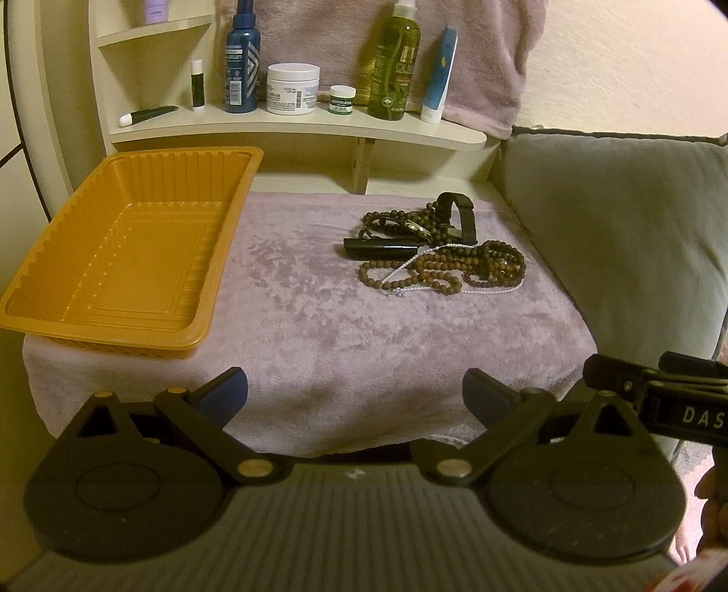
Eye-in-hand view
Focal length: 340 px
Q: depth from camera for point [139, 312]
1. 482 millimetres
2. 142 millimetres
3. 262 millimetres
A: 3. 262 millimetres
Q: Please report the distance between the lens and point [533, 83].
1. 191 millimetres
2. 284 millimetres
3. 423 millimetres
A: 3. 423 millimetres
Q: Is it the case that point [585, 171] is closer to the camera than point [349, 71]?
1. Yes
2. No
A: 1. Yes
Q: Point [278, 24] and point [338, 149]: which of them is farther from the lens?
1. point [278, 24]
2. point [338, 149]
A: 2. point [338, 149]
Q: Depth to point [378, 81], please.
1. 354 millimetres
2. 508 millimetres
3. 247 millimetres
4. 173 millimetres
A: 1. 354 millimetres
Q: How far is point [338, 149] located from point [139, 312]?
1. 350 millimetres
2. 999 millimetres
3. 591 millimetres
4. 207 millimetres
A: 1. 350 millimetres
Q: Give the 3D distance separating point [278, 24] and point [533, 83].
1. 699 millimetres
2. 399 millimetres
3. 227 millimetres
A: 2. 399 millimetres
